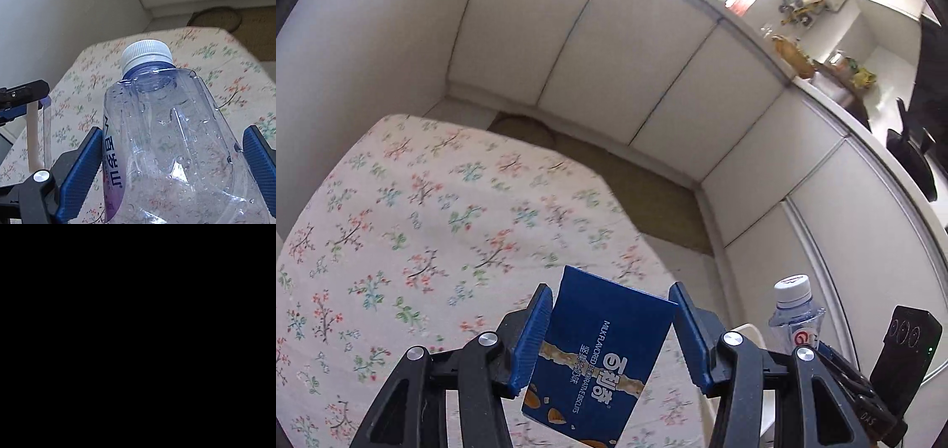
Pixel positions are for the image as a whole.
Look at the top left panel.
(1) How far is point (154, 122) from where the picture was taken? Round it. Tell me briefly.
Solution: The estimated depth of point (154, 122) from the camera is 10 centimetres.
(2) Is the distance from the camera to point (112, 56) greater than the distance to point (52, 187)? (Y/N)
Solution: Y.
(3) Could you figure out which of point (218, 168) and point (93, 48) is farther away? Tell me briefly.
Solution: Between point (218, 168) and point (93, 48), the more distant from the lens is point (93, 48).
